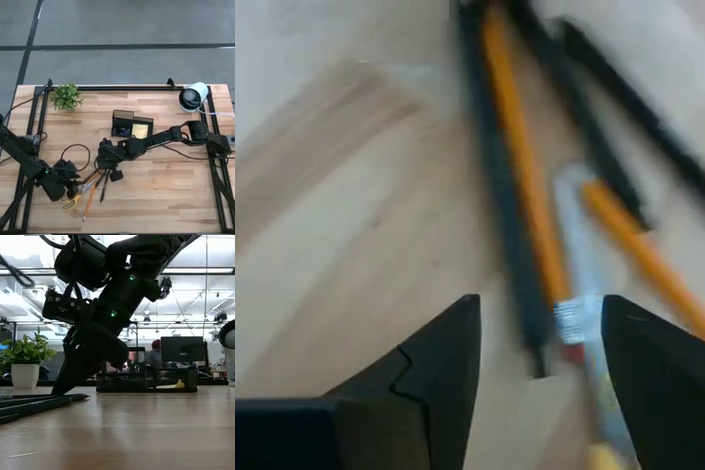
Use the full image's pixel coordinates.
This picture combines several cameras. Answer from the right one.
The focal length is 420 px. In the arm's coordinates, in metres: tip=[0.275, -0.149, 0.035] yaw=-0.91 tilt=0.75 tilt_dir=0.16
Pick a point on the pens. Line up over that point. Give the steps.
Pens: pixel (499, 196)
Going straight down, the gripper lands at: (490, 325)
Gap right in the picture ≈ 0.003 m
Gap up in the picture ≈ 0.046 m
Picture right, in the arm's axes = (cos(yaw), sin(yaw)) = (cos(-0.91), sin(-0.91)) = (0.614, -0.790)
Picture up, in the arm's axes = (-sin(yaw), cos(yaw)) = (0.790, 0.614)
Move = gap right · picture right + gap up · picture up = 0.003 · (0.614, -0.790) + 0.046 · (0.790, 0.614) = (0.038, 0.026) m
Goal = tip + move = (0.275, -0.149) + (0.038, 0.026) = (0.313, -0.123) m
Distance to move = √(0.038² + 0.026²) = 0.046 m
Lined up before moving (within 0.02 m)? 0.046 ≥ 0.02, so no
